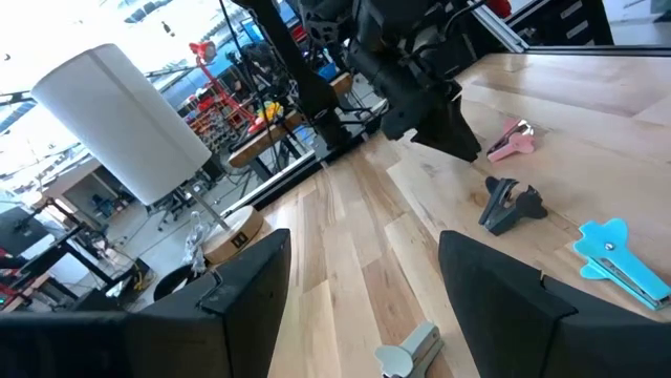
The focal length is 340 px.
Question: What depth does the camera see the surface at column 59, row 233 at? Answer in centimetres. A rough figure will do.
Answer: 360 centimetres

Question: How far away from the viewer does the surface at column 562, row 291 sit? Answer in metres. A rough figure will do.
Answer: 0.07 metres

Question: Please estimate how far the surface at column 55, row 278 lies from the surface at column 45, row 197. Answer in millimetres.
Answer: 914 millimetres

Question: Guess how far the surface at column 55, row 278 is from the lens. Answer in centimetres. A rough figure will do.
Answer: 349 centimetres

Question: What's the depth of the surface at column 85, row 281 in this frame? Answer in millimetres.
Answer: 3821 millimetres

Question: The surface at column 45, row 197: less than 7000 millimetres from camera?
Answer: yes

